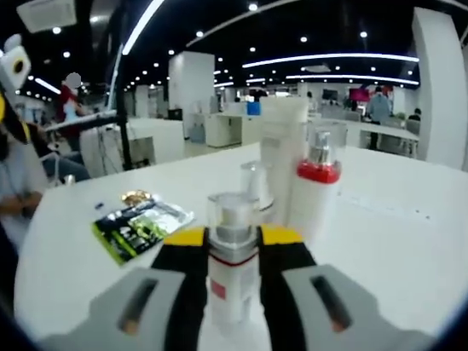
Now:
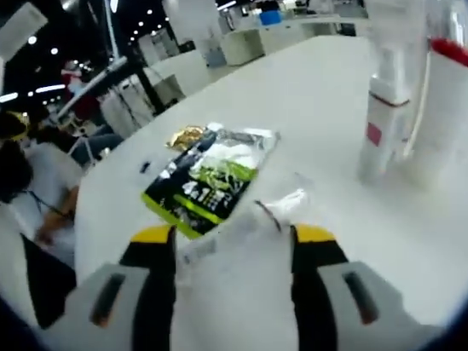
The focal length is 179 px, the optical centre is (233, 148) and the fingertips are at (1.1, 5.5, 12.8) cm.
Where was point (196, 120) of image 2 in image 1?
[148, 187]
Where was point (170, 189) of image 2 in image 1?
[112, 227]
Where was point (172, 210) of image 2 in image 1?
[109, 240]
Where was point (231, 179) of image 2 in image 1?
[153, 234]
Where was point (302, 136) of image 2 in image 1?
[212, 221]
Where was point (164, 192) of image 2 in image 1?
[106, 228]
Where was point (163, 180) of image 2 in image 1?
[109, 220]
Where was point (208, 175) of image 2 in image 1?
[139, 227]
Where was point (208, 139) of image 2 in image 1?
[148, 205]
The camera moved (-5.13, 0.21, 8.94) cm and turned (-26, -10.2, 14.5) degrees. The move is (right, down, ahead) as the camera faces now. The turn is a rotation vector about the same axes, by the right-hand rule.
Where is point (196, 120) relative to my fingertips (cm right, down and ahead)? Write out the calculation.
In image 1: (148, 187)
Lens distortion: too large to triangulate
Estimated depth ≈ 33.4 cm
Right of the camera = (x − centre x) × depth ÷ focal length = (196 − 233) × 33.4 ÷ 179 = -6.9 cm
Down from the camera = (y − centre y) × depth ÷ focal length = (120 − 148) × 33.4 ÷ 179 = -5.2 cm
Offset = (right, down, depth) − fingertips = (-6.9, -5.2, 33.4) − (1.1, 5.5, 12.8) = (-8.0, -10.7, 20.6) cm
Would closing now pinch that exact spot? no
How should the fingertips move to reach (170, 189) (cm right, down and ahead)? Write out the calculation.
In image 1: (112, 227)
Lens distortion: too large to triangulate
Estimated depth ≈ 19.7 cm
Right of the camera ≈ -7.3 cm
Down from the camera ≈ 4.9 cm
Offset = (right, down, depth) − fingertips = (-7.3, 4.9, 19.7) − (1.1, 5.5, 12.8) = (-8.4, -0.6, 6.9) cm
Would closing now pinch that exact spot? no
